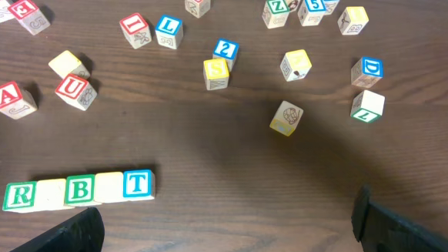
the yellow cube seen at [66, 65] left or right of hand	left
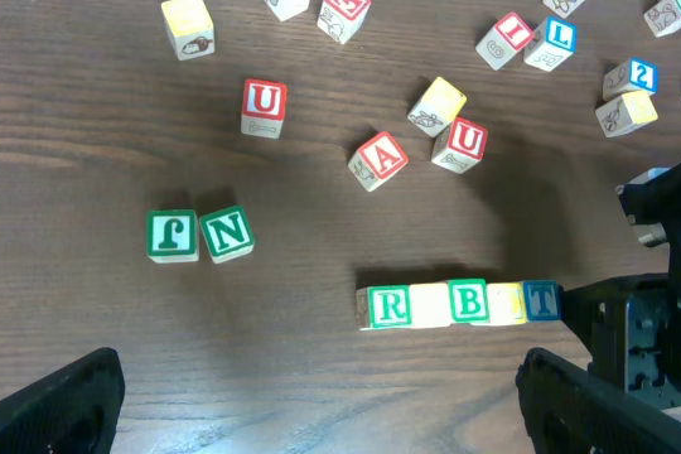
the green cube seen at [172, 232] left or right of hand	left
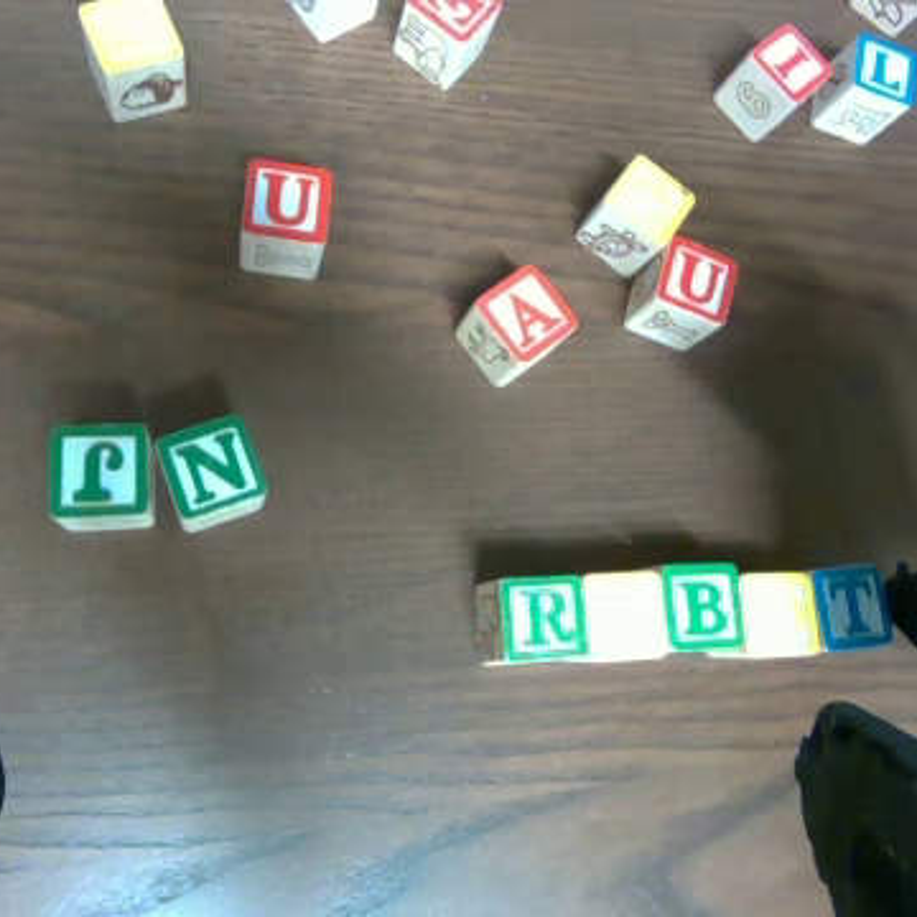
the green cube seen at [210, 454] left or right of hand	left
